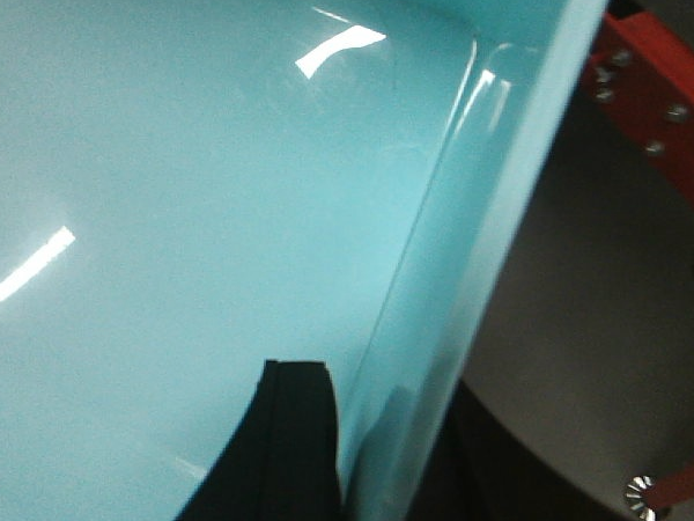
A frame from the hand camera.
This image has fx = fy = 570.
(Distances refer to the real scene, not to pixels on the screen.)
[request] How distant is the spot at pixel (526, 450) from the spot at pixel (329, 134)?
[reply] 12.6 cm.
[request] What is the distance between the camera and the spot at pixel (296, 190)?
[reply] 18.5 cm.
[request] what depth is the spot at pixel (329, 134) at
[reply] 18.4 cm.
[request] Estimate the camera's range to the spot at pixel (9, 107).
[reply] 19.3 cm.
[request] Which is farther away in this picture, the spot at pixel (56, 41) or the spot at pixel (526, 450)?
[reply] The spot at pixel (56, 41).
